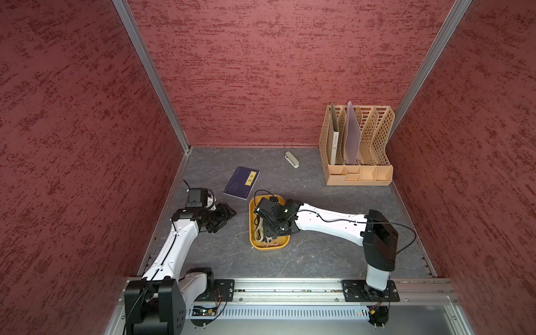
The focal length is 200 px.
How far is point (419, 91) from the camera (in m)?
0.948
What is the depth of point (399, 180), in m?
1.099
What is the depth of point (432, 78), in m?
0.868
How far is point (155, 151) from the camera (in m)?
0.953
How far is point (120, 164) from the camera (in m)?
0.734
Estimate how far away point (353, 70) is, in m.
0.907
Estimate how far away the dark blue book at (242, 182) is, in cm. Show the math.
Endpoints: (234, 197), (249, 167)
Actual size ≈ 18.5 cm
Size in the image = √((249 − 234)² + (197 − 167)²) = 34 px
Distance from the camera = focal length × actual size ÷ size in the image = 200 × 18.5 ÷ 34 = 108.8 cm
